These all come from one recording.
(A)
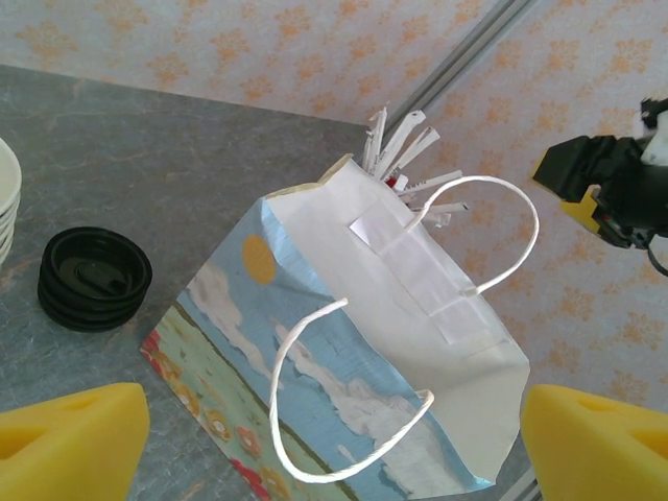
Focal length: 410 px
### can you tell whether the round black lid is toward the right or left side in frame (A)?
left

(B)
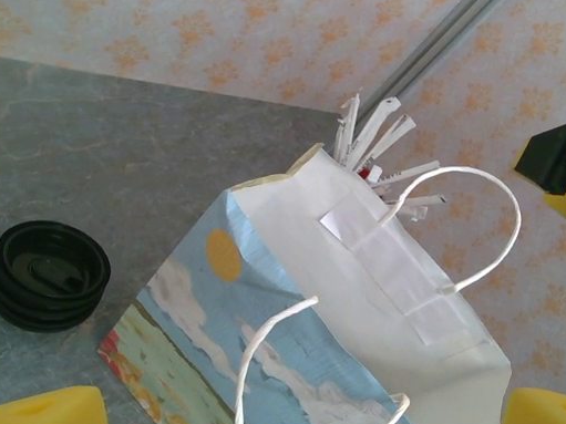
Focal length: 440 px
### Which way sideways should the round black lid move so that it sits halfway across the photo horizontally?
right

